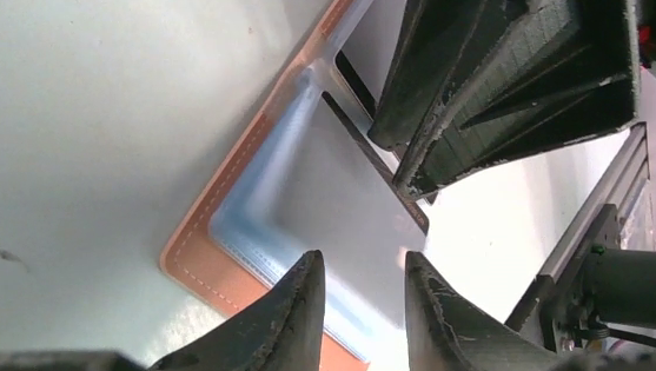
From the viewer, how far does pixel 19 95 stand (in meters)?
0.121

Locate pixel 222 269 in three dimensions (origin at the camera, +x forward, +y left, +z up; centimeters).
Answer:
(15.7, 3.2, -2.6)

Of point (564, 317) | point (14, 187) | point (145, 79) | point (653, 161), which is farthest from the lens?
point (653, 161)

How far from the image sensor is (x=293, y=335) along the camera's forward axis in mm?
89

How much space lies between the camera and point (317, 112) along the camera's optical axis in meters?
0.186

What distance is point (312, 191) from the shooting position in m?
0.182

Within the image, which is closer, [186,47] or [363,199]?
[186,47]

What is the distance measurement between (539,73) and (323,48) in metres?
0.079

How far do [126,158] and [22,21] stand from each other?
3.8cm

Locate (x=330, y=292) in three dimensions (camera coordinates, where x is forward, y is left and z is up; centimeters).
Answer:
(18.8, -0.1, -4.0)

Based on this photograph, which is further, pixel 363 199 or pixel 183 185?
pixel 363 199

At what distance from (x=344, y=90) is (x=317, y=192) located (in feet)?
0.137

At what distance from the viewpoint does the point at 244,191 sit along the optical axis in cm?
15.8

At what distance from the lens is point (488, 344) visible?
77 mm

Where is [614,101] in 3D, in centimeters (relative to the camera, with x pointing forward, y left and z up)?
(15.4, -9.1, 2.7)

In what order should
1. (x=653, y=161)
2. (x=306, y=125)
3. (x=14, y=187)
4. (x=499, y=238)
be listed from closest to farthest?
(x=14, y=187) → (x=306, y=125) → (x=499, y=238) → (x=653, y=161)

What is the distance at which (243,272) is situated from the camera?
0.534 ft

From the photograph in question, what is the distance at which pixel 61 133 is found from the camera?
5.01 inches

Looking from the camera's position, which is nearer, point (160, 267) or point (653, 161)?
point (160, 267)

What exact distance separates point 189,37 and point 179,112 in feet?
0.074

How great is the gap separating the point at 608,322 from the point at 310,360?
37.2 cm

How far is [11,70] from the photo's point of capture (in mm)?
120

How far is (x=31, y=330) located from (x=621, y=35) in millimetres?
166
